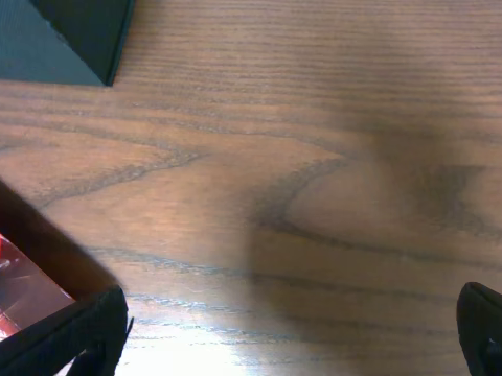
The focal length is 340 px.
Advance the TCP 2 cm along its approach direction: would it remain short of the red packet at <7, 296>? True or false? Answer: true
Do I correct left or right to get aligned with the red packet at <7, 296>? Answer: Should be left.
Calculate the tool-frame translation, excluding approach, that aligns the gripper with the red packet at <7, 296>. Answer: You'd move 11.4 cm left and 2.7 cm down.
